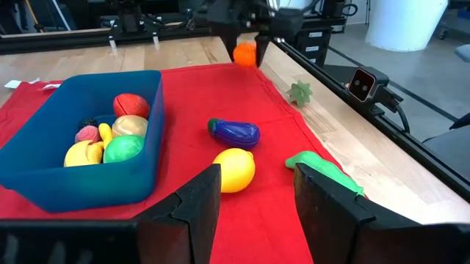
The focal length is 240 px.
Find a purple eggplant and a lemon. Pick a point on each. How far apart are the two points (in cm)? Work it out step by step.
Purple eggplant: at (235, 132), depth ≈ 29.1 cm
Lemon: at (233, 169), depth ≈ 23.1 cm
Offset in the image plane ≈ 3.7 cm
Depth offset = 29.1 - 23.1 = 6.0 cm
Straight-line distance = √(offset in the image plane² + depth offset²) = √(3.7² + 6.0²) = 7.0 cm
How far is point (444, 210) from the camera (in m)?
0.224
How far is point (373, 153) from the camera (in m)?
0.291
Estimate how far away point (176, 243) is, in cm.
5.1
